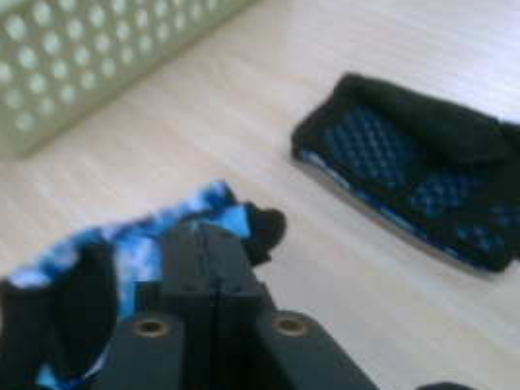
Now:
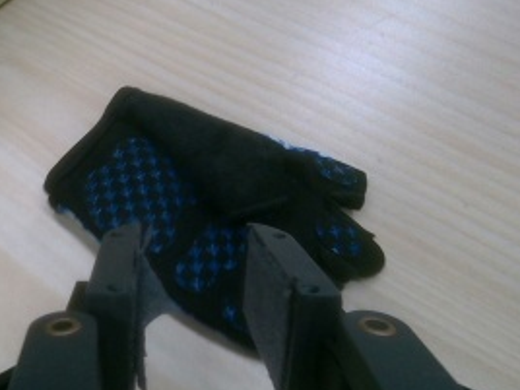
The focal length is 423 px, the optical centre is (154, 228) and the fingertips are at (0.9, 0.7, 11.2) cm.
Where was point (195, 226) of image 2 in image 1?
[420, 172]
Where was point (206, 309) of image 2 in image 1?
[438, 230]
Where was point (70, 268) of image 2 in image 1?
[311, 199]
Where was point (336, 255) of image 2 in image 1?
out of view
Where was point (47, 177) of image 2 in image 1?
[291, 132]
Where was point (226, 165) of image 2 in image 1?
[447, 129]
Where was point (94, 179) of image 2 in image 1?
[332, 133]
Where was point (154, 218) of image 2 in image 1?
[385, 163]
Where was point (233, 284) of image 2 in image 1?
[461, 214]
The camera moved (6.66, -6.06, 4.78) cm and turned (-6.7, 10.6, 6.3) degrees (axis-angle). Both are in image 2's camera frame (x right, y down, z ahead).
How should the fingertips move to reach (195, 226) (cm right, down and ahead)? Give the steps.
In image 1: (420, 172)
Lens distortion: small
With the camera's turn undone = (420, 172) rotated by (6.7, -10.6, -6.3) degrees = (317, 105)
Parallax in x = 317 - 195 = 122 px
Pixels from centre = 317 - 154 = 163 px
Depth = (focal length * move right - pixels from centre * move ahead) / parallax = (423 * 6.66 - 163 * 4.78) / 122 = (2817.18 - 779.14) / 122 = 2038.04 / 122 = 16.7 cm
Right of the camera = (x - centre x) * depth / focal length = (195 - 154) * 16.7 / 423 = 1.6 cm
Down from the camera = (y - centre y) * depth / focal length = (226 - 228) * 16.7 / 423 = -0.1 cm
Offset = (right, down, depth) - fingertips = (1.6, -0.1, 16.7) - (0.9, 0.7, 11.2) = (0.7, -0.8, 5.5) cm
If I closed now, would that point be between the fingertips? no
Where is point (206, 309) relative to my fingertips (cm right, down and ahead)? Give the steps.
In image 1: (438, 230)
Lens distortion: small
With the camera's turn undone = (438, 230) rotated by (6.7, -10.6, -6.3) degrees = (334, 158)
Parallax in y = 158 - 309 = -151 px
Pixels from centre = 158 - 228 = -70 px
Depth = (focal length * move down - pixels from centre * move ahead) / parallax = (423 * (-6.06) - (-70) * 4.78) / (-151) = (-2563.38 - (-334.6)) / (-151) = -2228.78 / (-151) = 14.8 cm
Right of the camera = (x - centre x) * depth / focal length = (206 - 154) * 14.8 / 423 = 1.8 cm
Down from the camera = (y - centre y) * depth / focal length = (309 - 228) * 14.8 / 423 = 2.8 cm
Offset = (right, down, depth) - fingertips = (1.8, 2.8, 14.8) - (0.9, 0.7, 11.2) = (0.9, 2.1, 3.6) cm
If I closed now, would that point be between the fingertips? no
